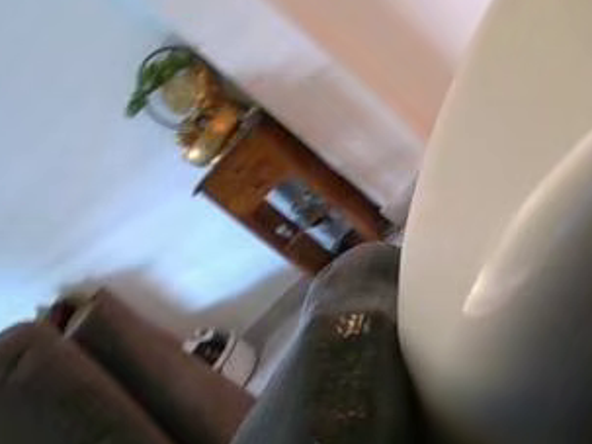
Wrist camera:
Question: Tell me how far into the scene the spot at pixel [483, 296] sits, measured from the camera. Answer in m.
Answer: 0.059 m

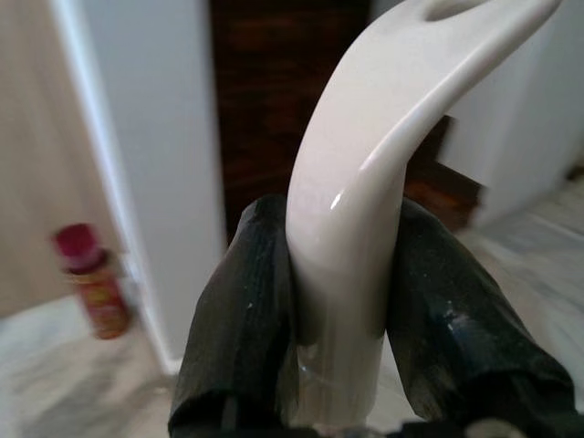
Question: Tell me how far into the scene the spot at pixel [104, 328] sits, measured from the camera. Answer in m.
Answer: 0.899 m

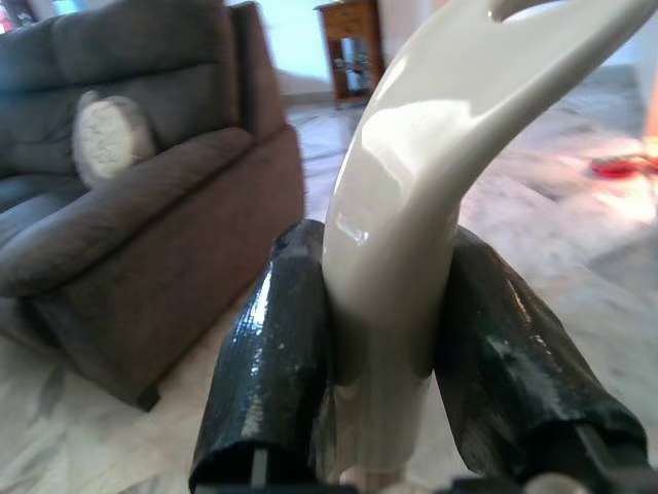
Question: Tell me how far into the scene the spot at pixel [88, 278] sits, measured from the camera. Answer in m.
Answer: 0.839 m

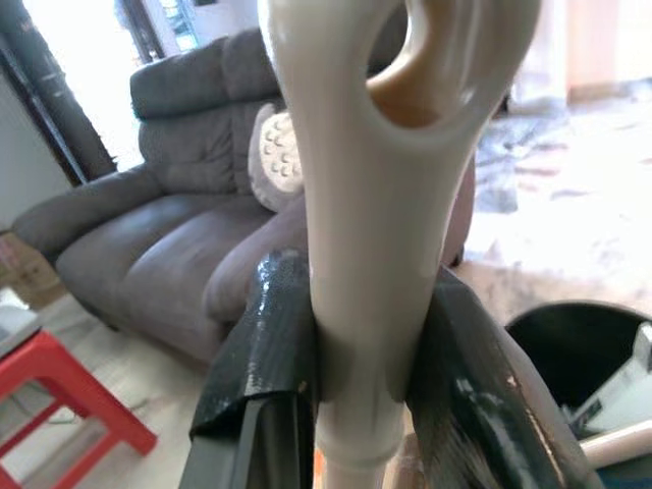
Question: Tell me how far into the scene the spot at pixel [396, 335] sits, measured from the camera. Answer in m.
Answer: 0.070 m

